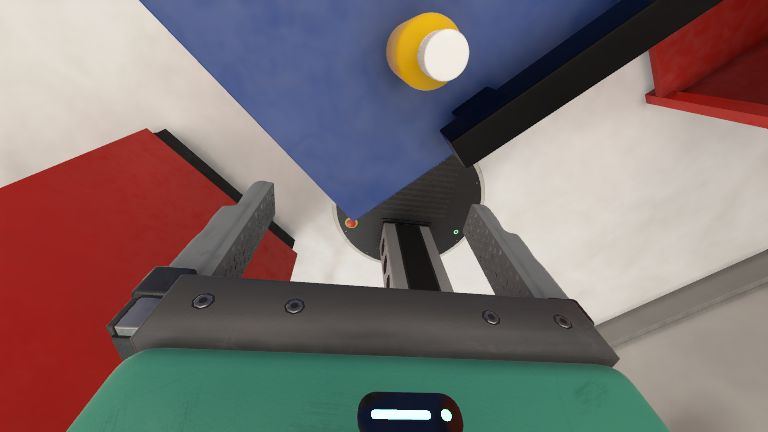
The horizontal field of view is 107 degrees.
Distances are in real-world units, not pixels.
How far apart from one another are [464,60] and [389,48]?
9.2 centimetres

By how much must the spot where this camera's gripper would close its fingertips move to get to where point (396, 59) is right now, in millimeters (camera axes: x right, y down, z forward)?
(13, -96, 18)

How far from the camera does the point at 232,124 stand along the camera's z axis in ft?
3.664

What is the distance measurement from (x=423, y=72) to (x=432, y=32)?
0.065 feet

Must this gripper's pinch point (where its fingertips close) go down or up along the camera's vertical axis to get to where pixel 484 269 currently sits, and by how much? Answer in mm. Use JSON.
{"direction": "down", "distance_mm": 31}

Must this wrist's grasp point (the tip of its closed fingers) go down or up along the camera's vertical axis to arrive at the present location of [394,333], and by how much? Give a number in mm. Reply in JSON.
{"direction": "down", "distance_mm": 32}

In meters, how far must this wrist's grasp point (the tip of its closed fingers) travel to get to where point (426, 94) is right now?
0.158

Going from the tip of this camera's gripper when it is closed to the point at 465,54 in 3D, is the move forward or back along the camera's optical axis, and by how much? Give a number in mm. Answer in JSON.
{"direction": "back", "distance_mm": 18}

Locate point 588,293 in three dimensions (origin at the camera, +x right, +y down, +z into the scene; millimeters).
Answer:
(1304, 494, 1820)

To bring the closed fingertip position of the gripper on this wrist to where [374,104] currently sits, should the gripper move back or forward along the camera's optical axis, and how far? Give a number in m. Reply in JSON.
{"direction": "forward", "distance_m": 0.105}

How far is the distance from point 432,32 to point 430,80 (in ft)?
0.094

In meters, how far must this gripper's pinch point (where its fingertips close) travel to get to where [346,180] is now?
0.151

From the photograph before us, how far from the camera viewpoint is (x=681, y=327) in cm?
177.0

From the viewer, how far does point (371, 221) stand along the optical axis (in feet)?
3.551

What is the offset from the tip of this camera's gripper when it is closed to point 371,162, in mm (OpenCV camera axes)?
(-8, -52, 134)

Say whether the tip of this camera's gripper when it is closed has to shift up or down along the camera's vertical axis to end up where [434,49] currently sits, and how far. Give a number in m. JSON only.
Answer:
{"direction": "up", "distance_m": 0.080}

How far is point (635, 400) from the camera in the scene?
60 millimetres

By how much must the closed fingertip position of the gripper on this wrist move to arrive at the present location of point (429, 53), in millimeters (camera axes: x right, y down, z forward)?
(28, -78, -19)

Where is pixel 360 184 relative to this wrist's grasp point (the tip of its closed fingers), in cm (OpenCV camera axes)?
(-2.0, -3.0, 14.6)

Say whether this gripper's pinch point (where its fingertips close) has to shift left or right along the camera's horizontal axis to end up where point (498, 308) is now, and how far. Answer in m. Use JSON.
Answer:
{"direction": "right", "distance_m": 0.037}
